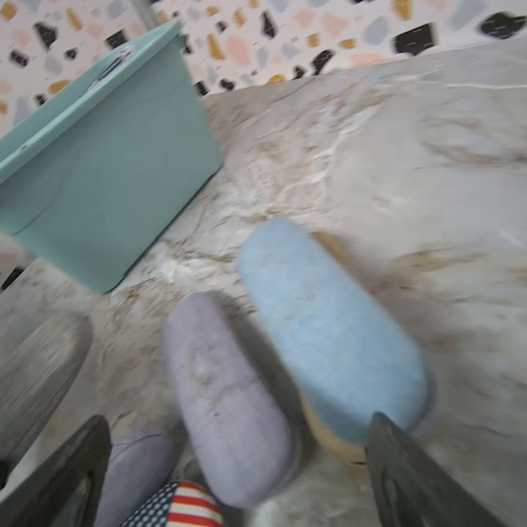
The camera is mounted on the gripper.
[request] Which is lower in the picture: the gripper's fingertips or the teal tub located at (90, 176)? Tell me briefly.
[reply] The gripper's fingertips are lower in the picture.
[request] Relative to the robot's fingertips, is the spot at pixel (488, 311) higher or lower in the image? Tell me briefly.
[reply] In the image, the spot at pixel (488, 311) appears higher than the robot's fingertips.
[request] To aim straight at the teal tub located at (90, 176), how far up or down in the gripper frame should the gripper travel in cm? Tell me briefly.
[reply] Go 2.2 centimeters up.
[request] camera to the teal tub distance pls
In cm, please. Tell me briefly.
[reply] About 32.0 centimeters.
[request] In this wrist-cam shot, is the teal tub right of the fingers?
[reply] no
